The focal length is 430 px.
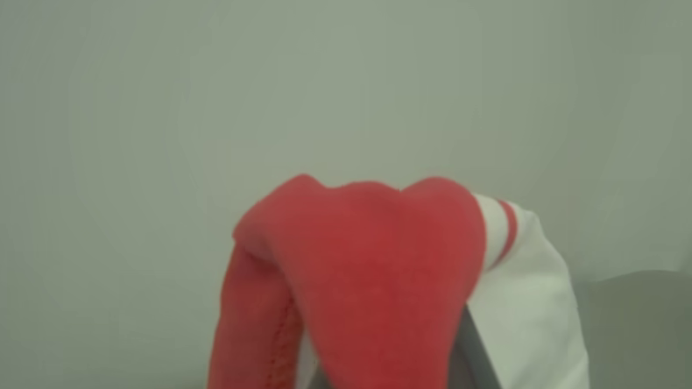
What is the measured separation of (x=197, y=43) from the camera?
40.4 cm

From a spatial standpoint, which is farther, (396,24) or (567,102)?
(567,102)

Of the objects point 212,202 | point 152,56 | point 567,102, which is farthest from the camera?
point 567,102

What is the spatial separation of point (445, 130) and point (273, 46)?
0.697 feet

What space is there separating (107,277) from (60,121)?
0.156 metres

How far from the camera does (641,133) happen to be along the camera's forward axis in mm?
626

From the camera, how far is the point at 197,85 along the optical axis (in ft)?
1.375

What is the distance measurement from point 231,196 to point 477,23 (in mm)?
324

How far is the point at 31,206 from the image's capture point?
415 mm

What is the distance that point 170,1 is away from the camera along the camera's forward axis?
0.383m

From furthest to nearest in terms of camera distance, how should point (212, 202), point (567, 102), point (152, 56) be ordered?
point (567, 102) → point (212, 202) → point (152, 56)

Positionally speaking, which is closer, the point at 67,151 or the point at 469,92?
the point at 67,151

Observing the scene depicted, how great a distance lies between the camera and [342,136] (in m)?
0.473

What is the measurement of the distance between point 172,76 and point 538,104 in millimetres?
421

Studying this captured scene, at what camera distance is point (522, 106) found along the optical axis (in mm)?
528

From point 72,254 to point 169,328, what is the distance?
0.120 metres

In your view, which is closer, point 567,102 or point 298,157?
point 298,157

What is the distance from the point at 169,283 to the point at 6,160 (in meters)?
0.177

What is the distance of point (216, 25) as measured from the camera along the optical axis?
15.86 inches

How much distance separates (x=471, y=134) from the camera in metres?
0.522

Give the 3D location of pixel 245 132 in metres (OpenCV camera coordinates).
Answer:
(-0.100, -0.062, 0.449)

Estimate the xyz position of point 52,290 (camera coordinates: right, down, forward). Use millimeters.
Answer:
(-280, 92, 440)

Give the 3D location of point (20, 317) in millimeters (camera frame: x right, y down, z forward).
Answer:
(-305, 116, 432)
